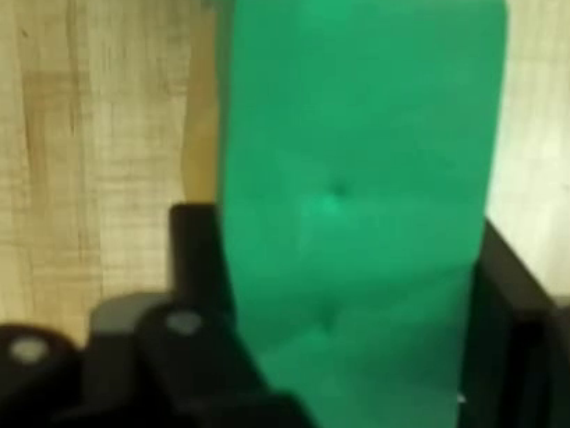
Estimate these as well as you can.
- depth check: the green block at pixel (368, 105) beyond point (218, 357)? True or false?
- True
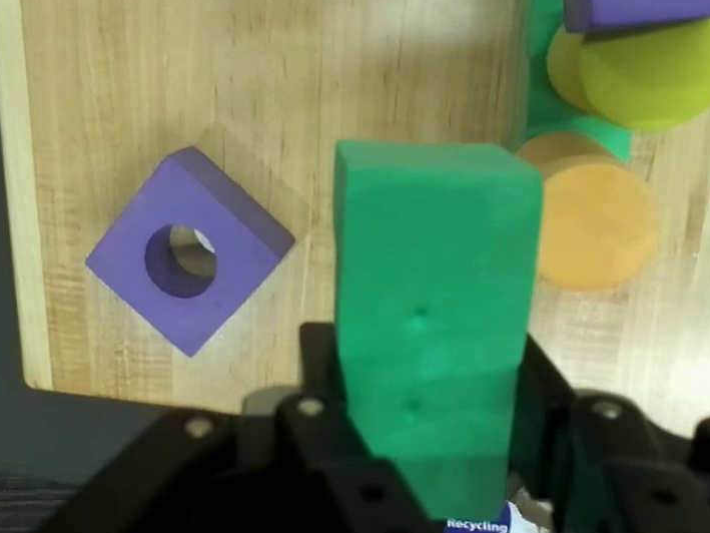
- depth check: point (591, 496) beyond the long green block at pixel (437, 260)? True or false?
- False
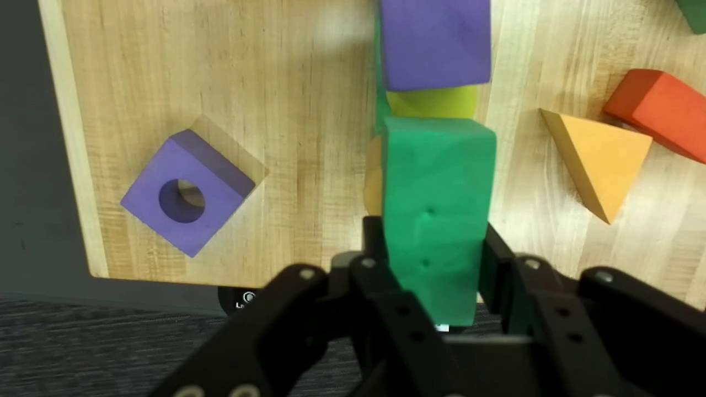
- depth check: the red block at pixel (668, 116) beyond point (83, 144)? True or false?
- False
